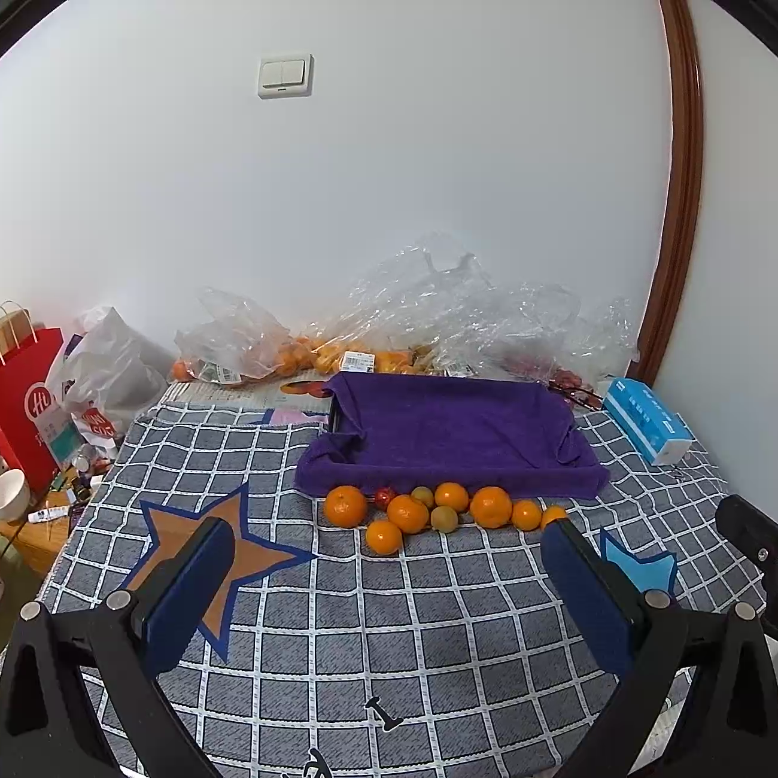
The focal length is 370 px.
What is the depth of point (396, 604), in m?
0.276
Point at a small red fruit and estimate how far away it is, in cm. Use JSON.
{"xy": [386, 492], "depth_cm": 36.6}
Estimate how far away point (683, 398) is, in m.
0.599
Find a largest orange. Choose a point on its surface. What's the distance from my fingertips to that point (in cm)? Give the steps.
Where the fingertips would meet: pixel (387, 510), depth ≈ 13.1 cm
Largest orange: pixel (489, 508), depth ≈ 34.3 cm
Ahead = object depth - fingertip depth = 34.3 - 13.1 = 21.2 cm
Right of the fingertips ≈ 9.9 cm
Down from the fingertips ≈ 5.7 cm
Straight-line distance = √(ahead² + right² + down²) = √(21.2² + 9.9² + 5.7²) = 24.1 cm
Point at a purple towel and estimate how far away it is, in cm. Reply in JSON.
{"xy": [403, 433], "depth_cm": 47.5}
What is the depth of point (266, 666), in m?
0.218
